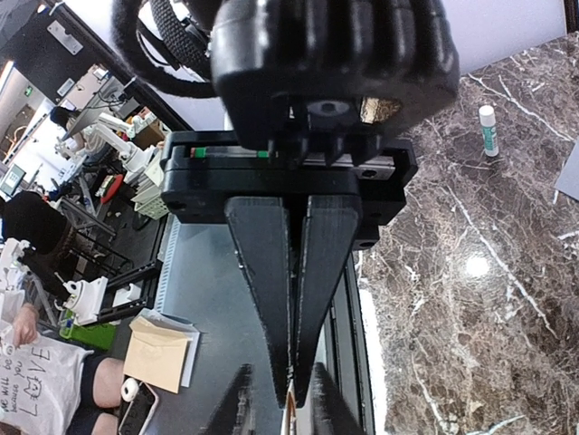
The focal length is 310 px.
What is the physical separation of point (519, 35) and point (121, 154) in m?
1.415

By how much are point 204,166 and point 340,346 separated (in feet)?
1.219

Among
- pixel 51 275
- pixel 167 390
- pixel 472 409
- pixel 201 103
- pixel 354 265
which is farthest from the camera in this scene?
pixel 51 275

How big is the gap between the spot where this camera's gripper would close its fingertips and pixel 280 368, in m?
0.006

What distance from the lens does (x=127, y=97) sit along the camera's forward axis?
77.9 cm

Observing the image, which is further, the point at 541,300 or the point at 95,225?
the point at 95,225

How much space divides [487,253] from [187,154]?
398mm

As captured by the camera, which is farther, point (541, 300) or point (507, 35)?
point (507, 35)

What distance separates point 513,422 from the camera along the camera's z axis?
8.73 inches

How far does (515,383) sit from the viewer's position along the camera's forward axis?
0.245 meters

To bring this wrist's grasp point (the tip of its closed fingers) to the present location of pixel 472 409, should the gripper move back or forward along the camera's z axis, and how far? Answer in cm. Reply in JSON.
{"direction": "forward", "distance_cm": 16.6}

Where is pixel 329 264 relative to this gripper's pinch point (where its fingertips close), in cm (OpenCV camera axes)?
(1.6, -3.7, 0.9)

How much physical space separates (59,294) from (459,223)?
1.037 metres

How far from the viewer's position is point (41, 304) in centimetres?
242.9

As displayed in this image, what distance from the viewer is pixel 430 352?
0.329 meters

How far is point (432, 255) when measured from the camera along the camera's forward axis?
0.398 metres

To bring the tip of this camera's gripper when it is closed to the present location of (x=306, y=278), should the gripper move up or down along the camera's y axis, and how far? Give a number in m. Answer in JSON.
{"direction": "up", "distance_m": 0.032}

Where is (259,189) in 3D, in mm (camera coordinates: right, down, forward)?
(-7, -9, 103)

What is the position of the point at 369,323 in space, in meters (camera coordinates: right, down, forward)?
(0.122, 0.145, 0.398)

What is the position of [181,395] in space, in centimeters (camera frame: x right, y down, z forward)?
(-18.7, 33.2, 49.8)

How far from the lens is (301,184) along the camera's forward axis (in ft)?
0.343

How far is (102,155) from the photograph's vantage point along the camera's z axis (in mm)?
2901

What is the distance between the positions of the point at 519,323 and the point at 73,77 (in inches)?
39.59

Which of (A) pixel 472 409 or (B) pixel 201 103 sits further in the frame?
(B) pixel 201 103

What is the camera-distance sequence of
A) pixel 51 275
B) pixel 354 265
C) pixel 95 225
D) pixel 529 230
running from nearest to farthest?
1. pixel 529 230
2. pixel 354 265
3. pixel 51 275
4. pixel 95 225

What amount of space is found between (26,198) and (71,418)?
6.331 ft

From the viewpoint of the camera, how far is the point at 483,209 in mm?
384
